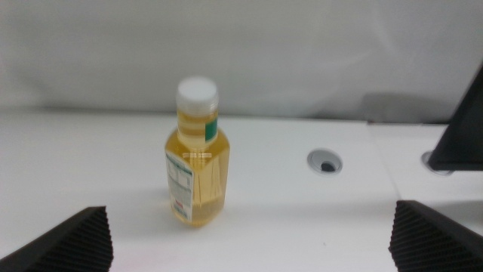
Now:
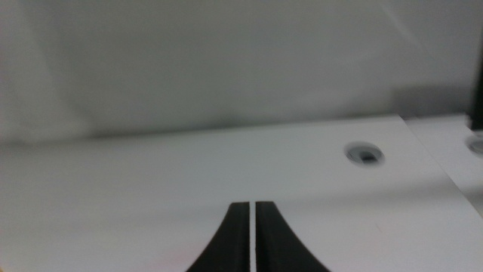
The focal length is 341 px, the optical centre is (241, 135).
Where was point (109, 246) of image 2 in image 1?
hidden
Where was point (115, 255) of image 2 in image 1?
hidden
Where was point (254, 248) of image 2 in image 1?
on the gripper
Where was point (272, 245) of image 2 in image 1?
on the gripper
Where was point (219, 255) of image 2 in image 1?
on the gripper
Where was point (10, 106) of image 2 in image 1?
out of view
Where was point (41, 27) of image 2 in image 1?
out of view
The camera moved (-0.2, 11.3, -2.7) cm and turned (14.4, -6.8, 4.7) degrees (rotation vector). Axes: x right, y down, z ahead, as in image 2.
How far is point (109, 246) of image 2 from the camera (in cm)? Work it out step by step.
In image 1: hidden, so can't triangulate
Estimated depth ≈ 41.1 cm
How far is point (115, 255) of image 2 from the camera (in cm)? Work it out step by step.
In image 1: hidden, so can't triangulate
Estimated depth ≈ 40.0 cm
